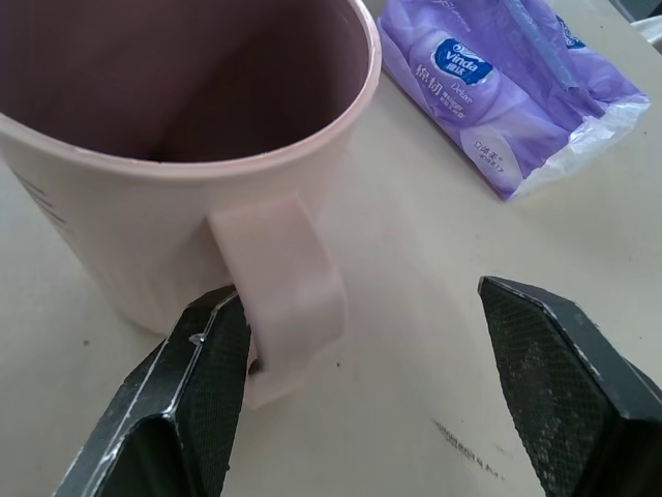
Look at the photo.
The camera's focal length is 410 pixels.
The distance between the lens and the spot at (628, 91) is twenty-three centimetres.
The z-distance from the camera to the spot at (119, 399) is six centimetres.
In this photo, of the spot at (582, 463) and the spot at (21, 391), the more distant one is the spot at (21, 391).
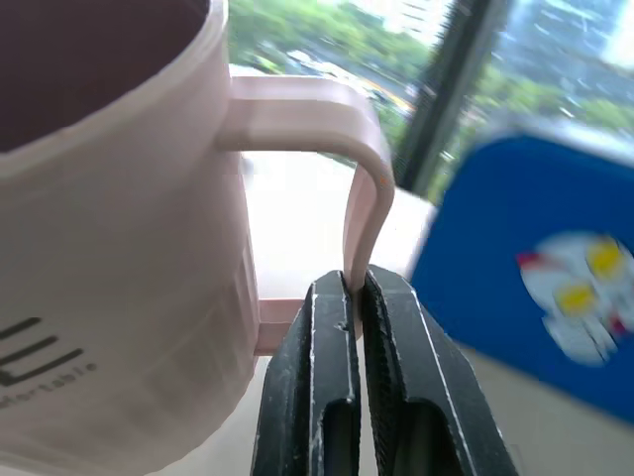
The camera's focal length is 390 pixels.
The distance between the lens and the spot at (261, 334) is thirteen centimetres.
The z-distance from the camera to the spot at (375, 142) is seven centimetres.
